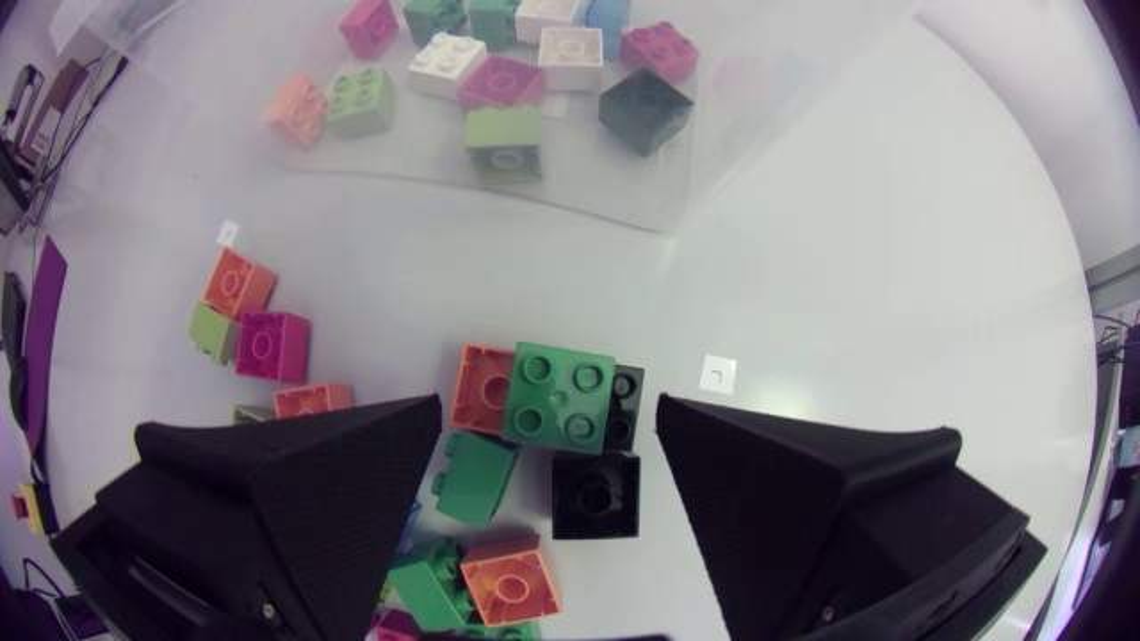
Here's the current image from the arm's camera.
The green brick is how far from the camera in metres? Just the number.
0.122
width of the green brick in metres? Just the number.
0.031
